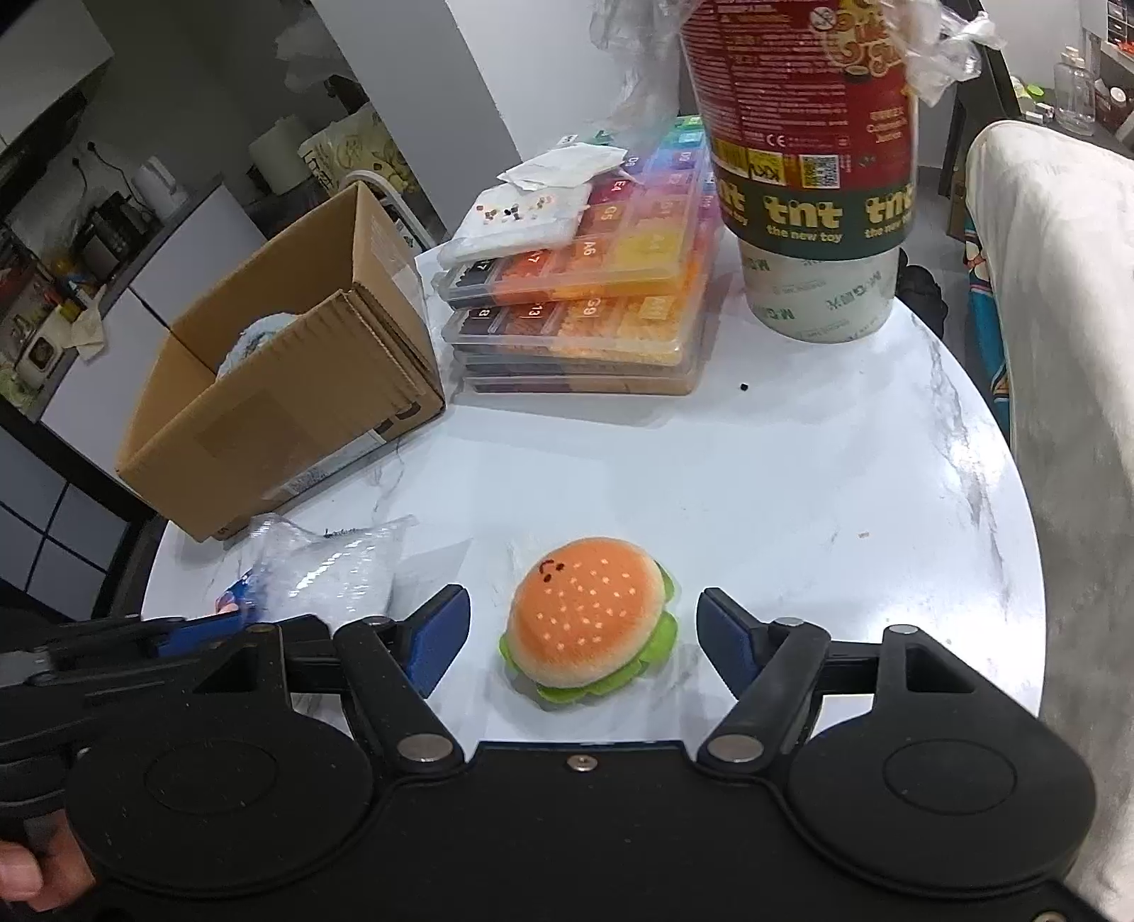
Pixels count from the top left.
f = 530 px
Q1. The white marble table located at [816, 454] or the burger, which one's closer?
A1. the burger

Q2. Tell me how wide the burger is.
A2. roughly 5.9 centimeters

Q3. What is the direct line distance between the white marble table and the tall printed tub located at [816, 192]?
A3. roughly 10.9 centimeters

